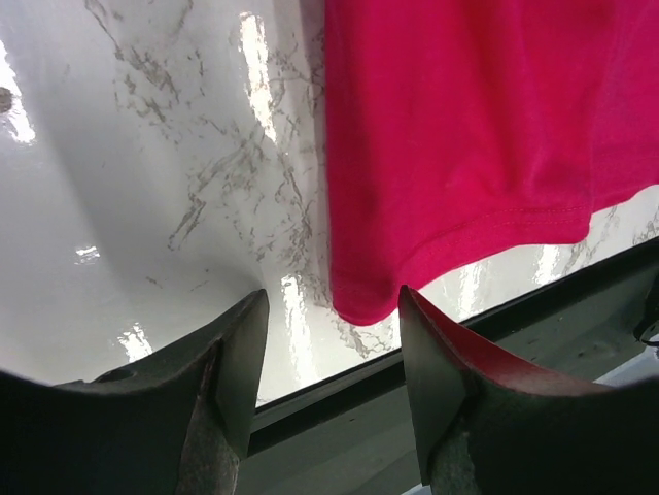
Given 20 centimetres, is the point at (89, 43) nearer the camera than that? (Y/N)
Y.

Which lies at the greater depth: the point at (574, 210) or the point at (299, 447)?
The point at (299, 447).

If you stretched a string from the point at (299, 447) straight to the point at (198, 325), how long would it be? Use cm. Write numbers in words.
Ten centimetres.

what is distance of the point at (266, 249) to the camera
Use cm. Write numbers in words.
Fourteen centimetres.

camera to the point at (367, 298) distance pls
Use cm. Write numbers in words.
Fifteen centimetres.

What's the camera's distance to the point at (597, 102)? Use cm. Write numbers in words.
Fifteen centimetres.

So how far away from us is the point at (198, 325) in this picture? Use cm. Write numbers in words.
Fifteen centimetres.

